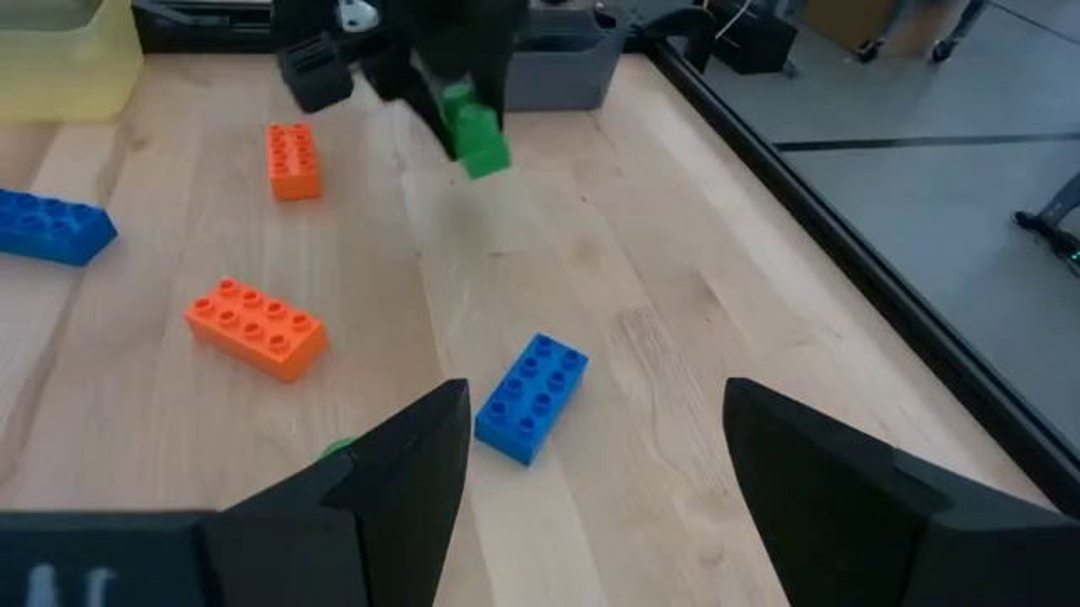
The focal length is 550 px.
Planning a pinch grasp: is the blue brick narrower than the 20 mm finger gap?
no
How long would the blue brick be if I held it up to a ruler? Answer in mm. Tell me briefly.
65 mm end to end.
